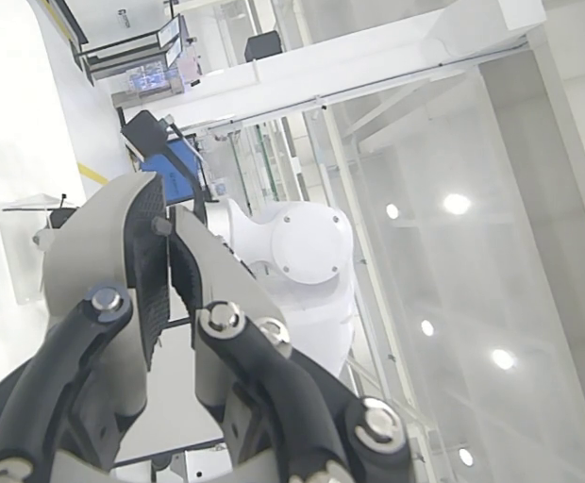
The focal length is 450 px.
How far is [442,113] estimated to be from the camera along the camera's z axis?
4.02m

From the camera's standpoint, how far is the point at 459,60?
356.5cm

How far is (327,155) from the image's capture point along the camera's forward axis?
5124mm

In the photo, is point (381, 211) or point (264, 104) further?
point (381, 211)

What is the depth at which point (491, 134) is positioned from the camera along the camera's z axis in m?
3.70

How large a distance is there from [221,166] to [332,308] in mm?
4590

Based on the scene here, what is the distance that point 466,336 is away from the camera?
4453mm

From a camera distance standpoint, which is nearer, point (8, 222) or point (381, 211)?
point (8, 222)

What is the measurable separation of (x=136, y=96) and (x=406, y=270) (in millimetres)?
3269

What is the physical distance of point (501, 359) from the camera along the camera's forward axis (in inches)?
165.18

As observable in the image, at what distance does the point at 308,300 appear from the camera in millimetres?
401

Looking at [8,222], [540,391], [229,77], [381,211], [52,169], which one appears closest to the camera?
[8,222]

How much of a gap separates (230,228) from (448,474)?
18.121ft

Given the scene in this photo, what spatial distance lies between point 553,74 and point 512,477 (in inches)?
130.24

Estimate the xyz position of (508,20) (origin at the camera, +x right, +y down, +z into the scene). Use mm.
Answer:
(1377, -1483, 3222)

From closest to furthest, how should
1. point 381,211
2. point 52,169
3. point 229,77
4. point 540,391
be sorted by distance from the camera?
point 52,169, point 229,77, point 540,391, point 381,211

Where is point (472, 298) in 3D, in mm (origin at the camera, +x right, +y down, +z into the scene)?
(1450, 460, 4280)

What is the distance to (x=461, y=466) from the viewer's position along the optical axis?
16.282 feet

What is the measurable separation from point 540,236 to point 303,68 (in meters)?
2.09

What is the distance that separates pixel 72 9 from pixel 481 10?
2.89 meters

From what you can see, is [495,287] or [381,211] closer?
[495,287]

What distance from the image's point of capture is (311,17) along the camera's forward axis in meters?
4.88

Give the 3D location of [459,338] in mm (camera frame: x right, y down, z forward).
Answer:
(1418, 847, 4530)
